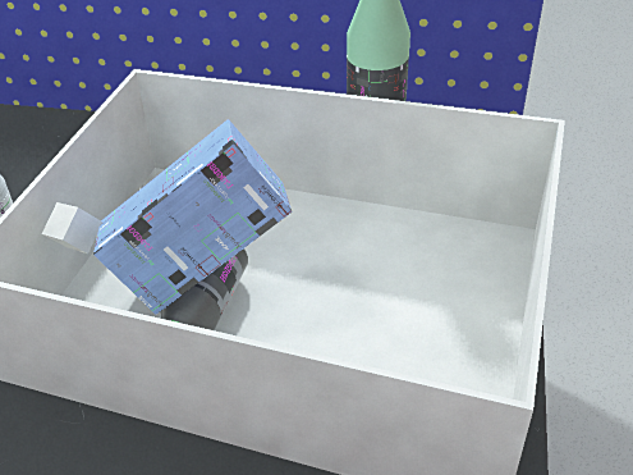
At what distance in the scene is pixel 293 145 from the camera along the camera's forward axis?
748mm

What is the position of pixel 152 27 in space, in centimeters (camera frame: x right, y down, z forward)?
(-25.3, -32.5, 117.2)

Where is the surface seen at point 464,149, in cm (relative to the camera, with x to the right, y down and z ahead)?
(13.1, -7.8, 69.7)

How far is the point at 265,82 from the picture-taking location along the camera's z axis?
1.202 metres

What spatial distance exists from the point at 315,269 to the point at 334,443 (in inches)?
8.10

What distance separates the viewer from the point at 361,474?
0.540m

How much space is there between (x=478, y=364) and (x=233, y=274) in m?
0.210

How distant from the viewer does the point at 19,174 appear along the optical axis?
822mm

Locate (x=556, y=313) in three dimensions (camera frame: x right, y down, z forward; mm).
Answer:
(478, 151, 1595)

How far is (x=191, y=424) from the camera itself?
0.566 metres

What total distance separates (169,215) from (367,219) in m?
0.242

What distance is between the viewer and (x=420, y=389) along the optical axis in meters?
0.461

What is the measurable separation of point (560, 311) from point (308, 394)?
3.955ft

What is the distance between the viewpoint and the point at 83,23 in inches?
46.82

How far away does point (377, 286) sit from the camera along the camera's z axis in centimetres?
68.2

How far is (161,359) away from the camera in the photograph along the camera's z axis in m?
0.521

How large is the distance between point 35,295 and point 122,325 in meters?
0.066
